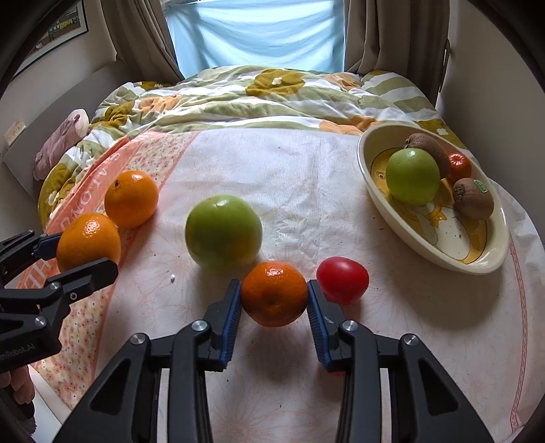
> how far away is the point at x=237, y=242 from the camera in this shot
About 5.0 in from the camera.
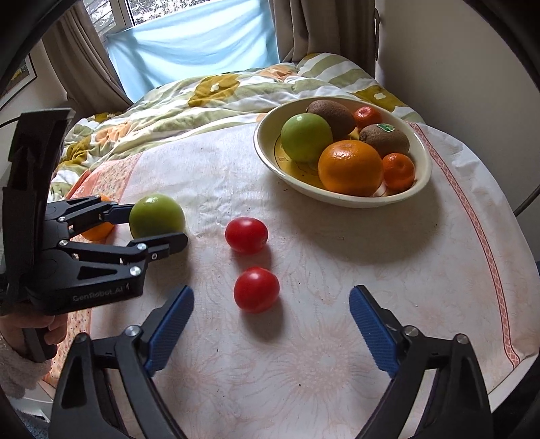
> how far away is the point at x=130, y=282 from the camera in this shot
About 3.8 in from the camera.
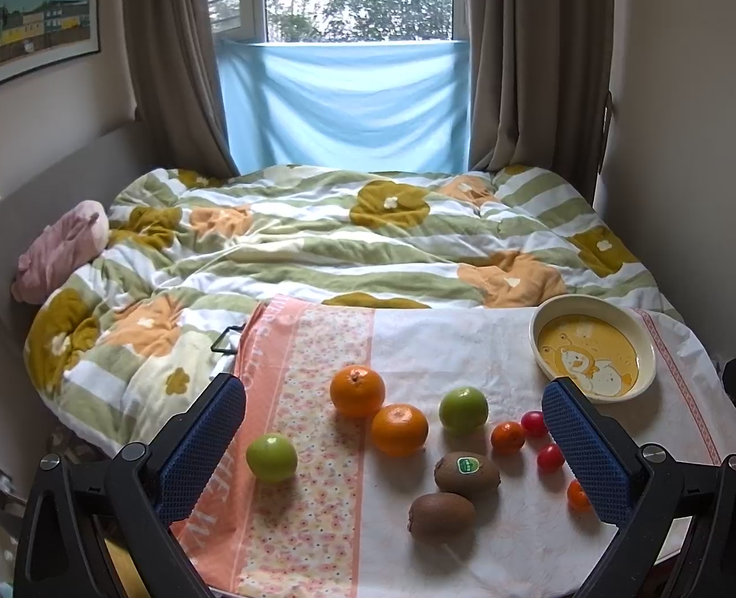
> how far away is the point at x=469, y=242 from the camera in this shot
About 36.6 in from the camera.
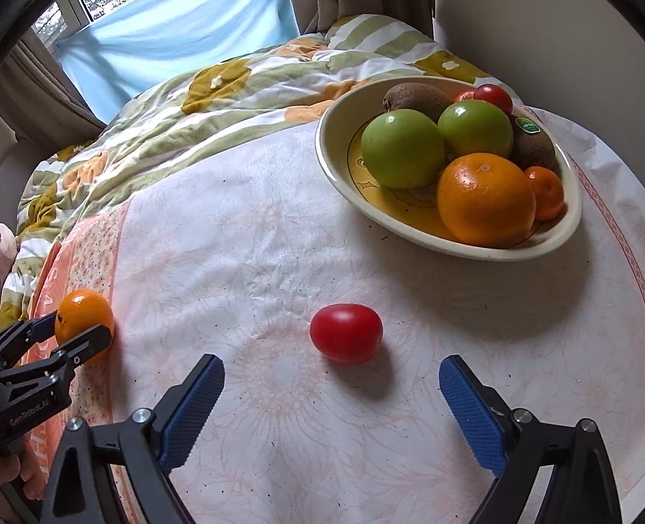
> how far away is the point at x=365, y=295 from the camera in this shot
About 5.9 in from the camera.
